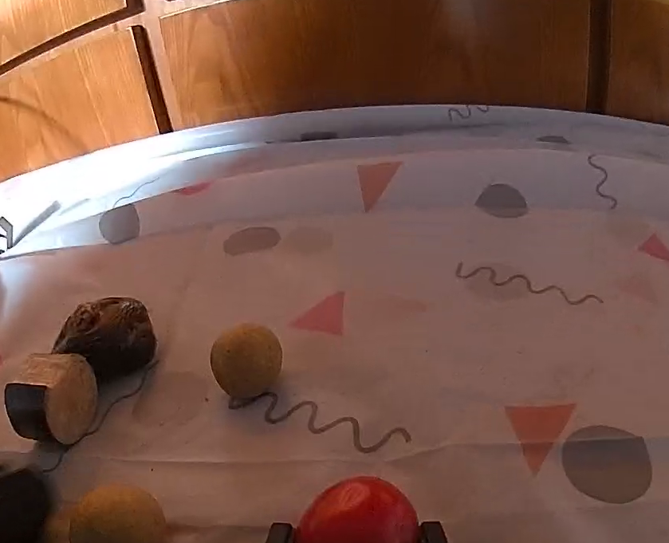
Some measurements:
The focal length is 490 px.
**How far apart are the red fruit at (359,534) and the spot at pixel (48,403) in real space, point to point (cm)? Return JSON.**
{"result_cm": 11.7}

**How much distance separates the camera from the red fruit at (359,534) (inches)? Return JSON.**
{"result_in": 3.8}

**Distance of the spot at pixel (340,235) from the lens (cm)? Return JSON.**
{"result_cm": 26.1}

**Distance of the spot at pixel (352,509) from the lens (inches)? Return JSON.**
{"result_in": 3.9}

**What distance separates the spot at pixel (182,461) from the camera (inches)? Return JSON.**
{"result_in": 5.8}

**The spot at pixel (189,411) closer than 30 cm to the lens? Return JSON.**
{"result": true}

